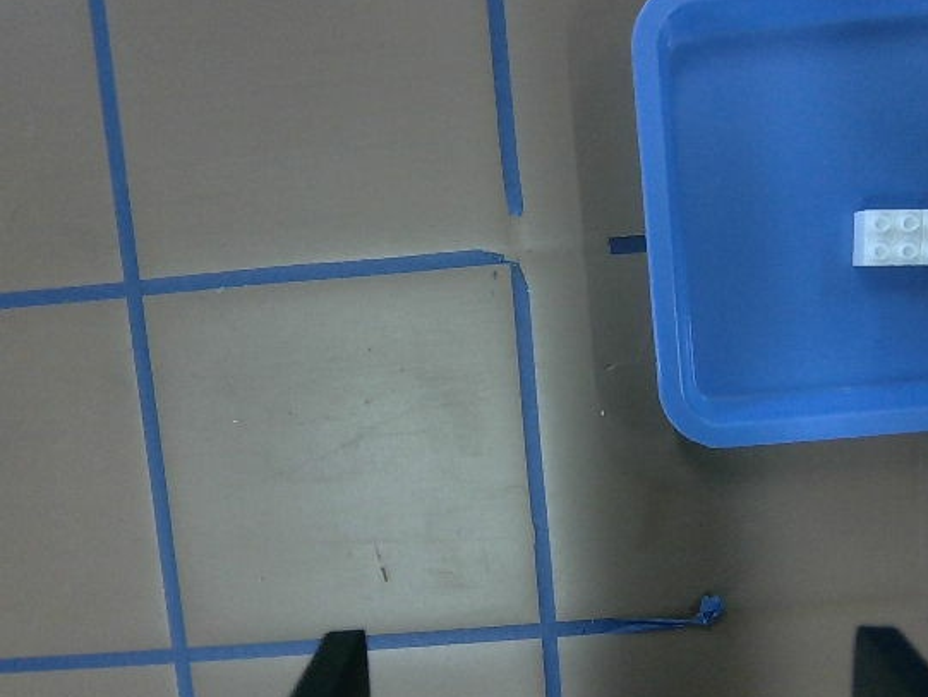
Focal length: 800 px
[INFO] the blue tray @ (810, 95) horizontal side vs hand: Right.
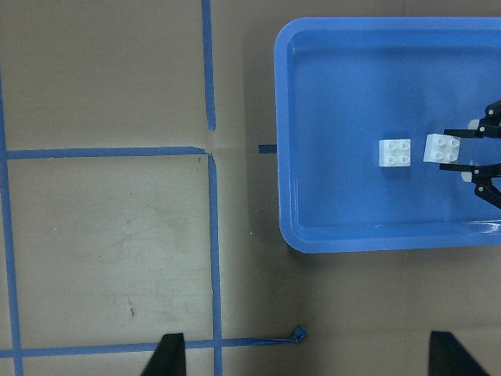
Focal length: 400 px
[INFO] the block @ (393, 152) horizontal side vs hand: Right.
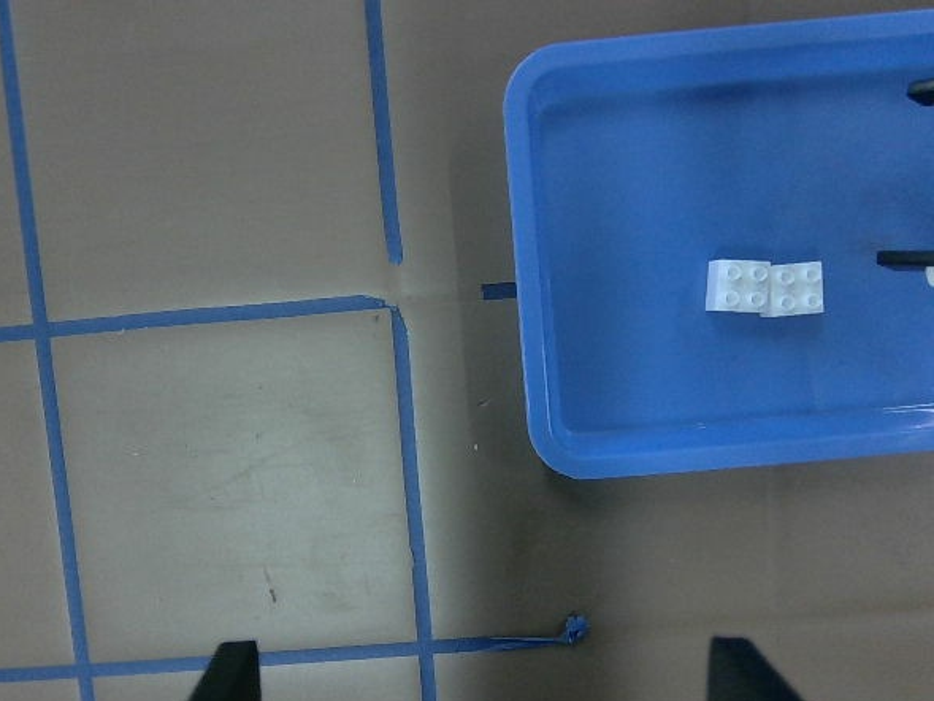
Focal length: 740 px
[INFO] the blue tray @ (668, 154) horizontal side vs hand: Right.
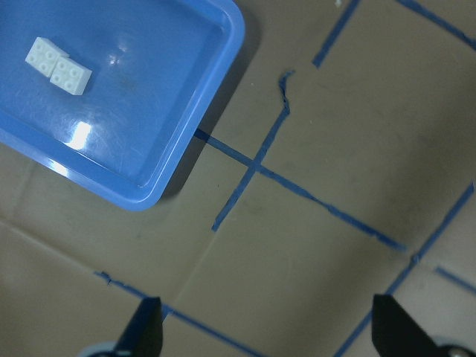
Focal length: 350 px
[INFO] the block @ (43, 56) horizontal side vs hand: Left.
